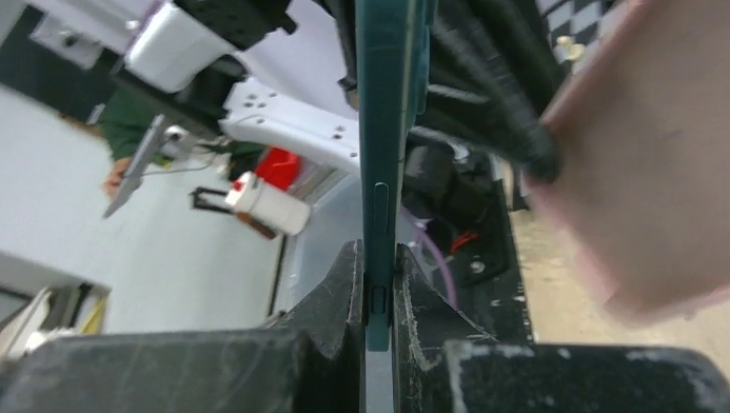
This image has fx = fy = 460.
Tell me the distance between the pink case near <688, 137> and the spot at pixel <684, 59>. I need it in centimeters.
1.9 cm
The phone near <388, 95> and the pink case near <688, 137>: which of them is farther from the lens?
the pink case
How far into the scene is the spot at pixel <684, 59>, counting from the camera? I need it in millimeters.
103 mm
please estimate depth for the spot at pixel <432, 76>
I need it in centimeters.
17.4 cm
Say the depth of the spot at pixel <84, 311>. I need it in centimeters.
238.3 cm
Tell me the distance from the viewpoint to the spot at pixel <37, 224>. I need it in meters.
2.445 m
